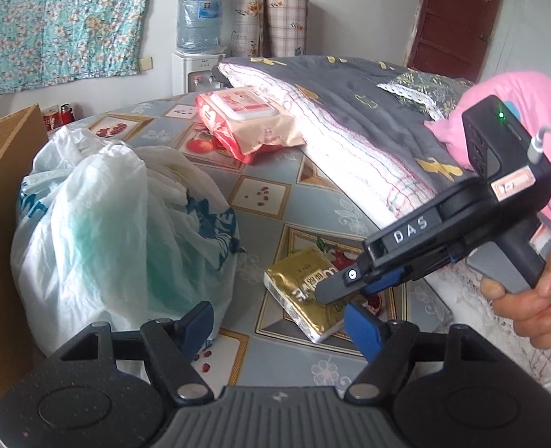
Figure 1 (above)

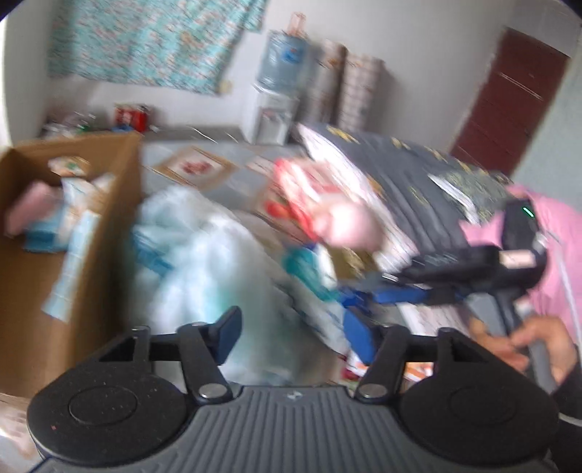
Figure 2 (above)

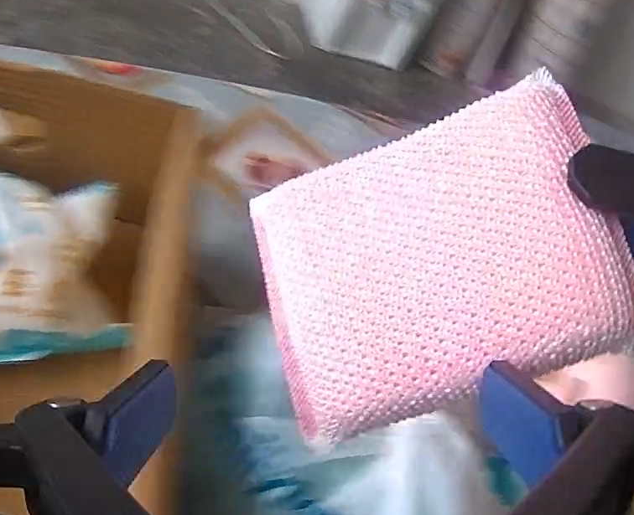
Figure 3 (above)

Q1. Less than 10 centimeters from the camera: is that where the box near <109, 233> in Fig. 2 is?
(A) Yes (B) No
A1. (B)

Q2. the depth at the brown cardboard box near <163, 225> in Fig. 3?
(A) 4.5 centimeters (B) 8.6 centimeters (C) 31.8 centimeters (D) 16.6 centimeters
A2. (C)

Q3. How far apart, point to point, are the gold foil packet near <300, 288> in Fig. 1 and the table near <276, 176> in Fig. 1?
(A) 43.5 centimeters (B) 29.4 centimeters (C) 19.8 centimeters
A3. (C)

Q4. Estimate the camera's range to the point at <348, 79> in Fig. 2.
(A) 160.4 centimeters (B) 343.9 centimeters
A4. (A)

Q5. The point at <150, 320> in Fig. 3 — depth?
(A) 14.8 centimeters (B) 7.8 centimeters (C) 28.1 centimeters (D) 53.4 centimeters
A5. (C)

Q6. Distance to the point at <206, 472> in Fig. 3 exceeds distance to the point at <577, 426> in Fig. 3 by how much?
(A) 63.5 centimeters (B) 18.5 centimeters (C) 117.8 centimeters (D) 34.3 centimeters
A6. (B)

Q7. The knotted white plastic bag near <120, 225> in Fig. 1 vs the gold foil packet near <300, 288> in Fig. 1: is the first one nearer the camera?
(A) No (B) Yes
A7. (B)

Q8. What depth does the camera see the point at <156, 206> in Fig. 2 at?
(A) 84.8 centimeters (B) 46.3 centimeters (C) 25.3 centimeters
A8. (C)

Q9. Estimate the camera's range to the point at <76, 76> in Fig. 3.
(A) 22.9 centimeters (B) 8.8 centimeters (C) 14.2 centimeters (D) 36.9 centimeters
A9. (D)

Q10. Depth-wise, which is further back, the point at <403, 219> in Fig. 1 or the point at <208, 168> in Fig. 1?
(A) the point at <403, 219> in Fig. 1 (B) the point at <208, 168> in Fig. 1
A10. (B)

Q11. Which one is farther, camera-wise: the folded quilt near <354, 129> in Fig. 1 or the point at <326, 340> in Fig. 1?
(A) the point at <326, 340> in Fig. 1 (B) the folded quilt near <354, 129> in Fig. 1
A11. (B)

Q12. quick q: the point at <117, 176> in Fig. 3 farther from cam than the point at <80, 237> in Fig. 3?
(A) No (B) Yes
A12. (B)

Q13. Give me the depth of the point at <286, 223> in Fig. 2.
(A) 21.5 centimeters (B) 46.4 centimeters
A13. (B)

